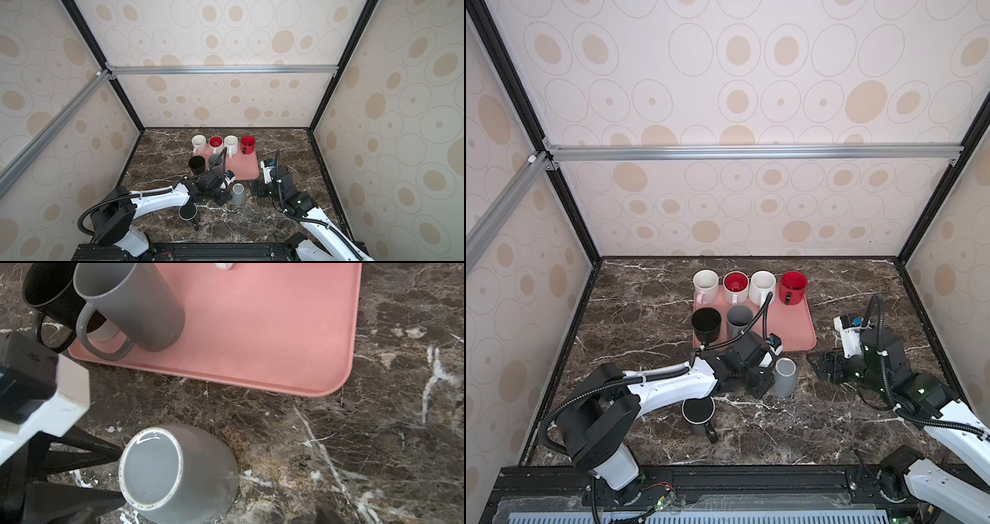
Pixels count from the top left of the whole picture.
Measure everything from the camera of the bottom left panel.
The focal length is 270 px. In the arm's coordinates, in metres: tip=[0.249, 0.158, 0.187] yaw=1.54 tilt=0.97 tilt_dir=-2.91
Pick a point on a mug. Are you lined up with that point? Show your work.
Mug: pixel (178, 478)
Spot straight below the gripper: (271, 515)
Error right in the picture: about -0.045 m
Error up in the picture: about 0.023 m
Picture right, in the arm's axes = (cos(yaw), sin(yaw)) = (cos(1.54), sin(1.54)) = (0.031, 1.000)
Picture up, in the arm's axes = (-sin(yaw), cos(yaw)) = (-1.000, 0.031)
Move = error right * picture right + error up * picture up = -0.045 * (0.031, 1.000) + 0.023 * (-1.000, 0.031) = (-0.024, -0.044) m
Target = tip + move = (0.249, 0.158) + (-0.024, -0.044) = (0.225, 0.114) m
Length of the move = sqrt((-0.024)^2 + (-0.044)^2) = 0.050 m
Lined up (within 0.02 m)? 0.050 >= 0.02, so no
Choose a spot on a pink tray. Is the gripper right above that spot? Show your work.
Pink tray: pixel (279, 319)
Spot straight below the gripper: (271, 515)
Error right in the picture: about 0.031 m
Error up in the picture: about 0.188 m
Picture right, in the arm's axes = (cos(yaw), sin(yaw)) = (cos(1.54), sin(1.54)) = (0.031, 1.000)
Picture up, in the arm's axes = (-sin(yaw), cos(yaw)) = (-1.000, 0.031)
Move = error right * picture right + error up * picture up = 0.031 * (0.031, 1.000) + 0.188 * (-1.000, 0.031) = (-0.187, 0.037) m
Target = tip + move = (0.249, 0.158) + (-0.187, 0.037) = (0.062, 0.195) m
Length of the move = sqrt((-0.187)^2 + 0.037^2) = 0.191 m
Lined up (within 0.02 m)? 0.191 >= 0.02, so no
